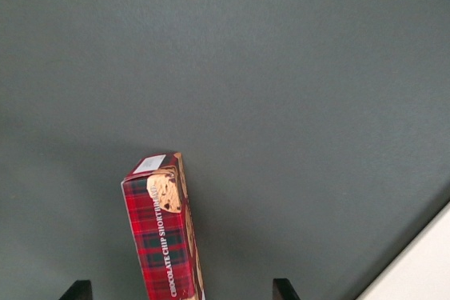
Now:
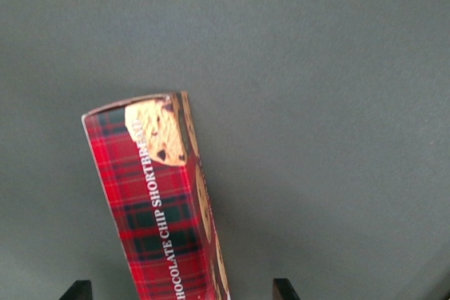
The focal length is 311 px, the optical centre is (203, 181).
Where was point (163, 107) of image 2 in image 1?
[169, 180]
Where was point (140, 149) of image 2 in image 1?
[154, 202]
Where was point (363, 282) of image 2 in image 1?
[298, 286]
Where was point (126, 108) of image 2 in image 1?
[148, 179]
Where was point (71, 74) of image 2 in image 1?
[101, 136]
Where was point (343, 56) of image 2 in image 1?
[286, 135]
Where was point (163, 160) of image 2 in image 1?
[167, 209]
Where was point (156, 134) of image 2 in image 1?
[164, 194]
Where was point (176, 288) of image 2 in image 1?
[170, 285]
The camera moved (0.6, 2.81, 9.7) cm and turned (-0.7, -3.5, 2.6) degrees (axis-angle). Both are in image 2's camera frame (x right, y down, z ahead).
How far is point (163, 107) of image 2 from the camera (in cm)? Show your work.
Same point in image 1: (169, 180)
Lens distortion: small
Without the rotation = (169, 180) rotated by (0.7, 3.5, -2.6) degrees = (188, 177)
Parallax in y = 177 - 107 = 70 px
Pixels from centre = 177 - 181 = -4 px
Depth = (focal length · move down - pixels from centre · move ahead) / parallax = (311 · 2.81 - (-4) · 9.7) / 70 = (873.91 - (-38.8)) / 70 = 912.71 / 70 = 13.0 cm
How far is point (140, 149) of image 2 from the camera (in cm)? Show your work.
Same point in image 1: (154, 202)
Lens distortion: small
Without the rotation = (154, 202) rotated by (0.7, 3.5, -2.6) degrees = (174, 200)
Parallax in y = 200 - 149 = 51 px
Pixels from centre = 200 - 181 = 19 px
Depth = (focal length · move down - pixels from centre · move ahead) / parallax = (311 · 2.81 - 19 · 9.7) / 51 = (873.91 - 184.3) / 51 = 689.61 / 51 = 13.5 cm
